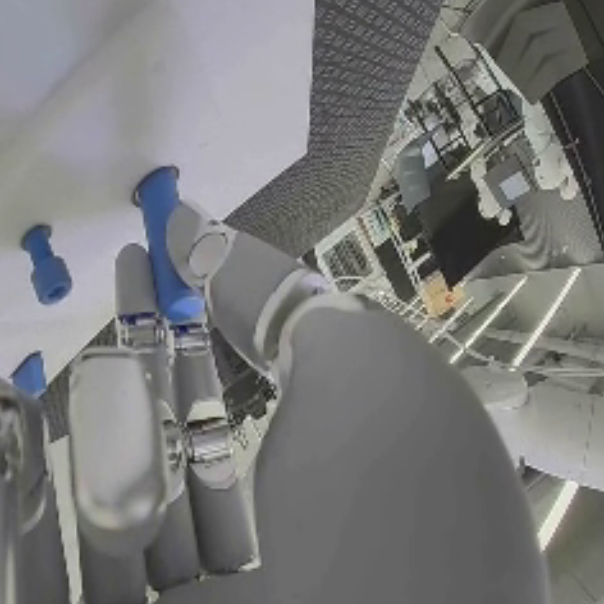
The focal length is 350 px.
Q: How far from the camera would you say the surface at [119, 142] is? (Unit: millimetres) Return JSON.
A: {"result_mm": 101}
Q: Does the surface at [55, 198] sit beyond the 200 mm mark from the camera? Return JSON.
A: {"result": false}
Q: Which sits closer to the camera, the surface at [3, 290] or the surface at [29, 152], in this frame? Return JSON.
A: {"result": "surface at [29, 152]"}
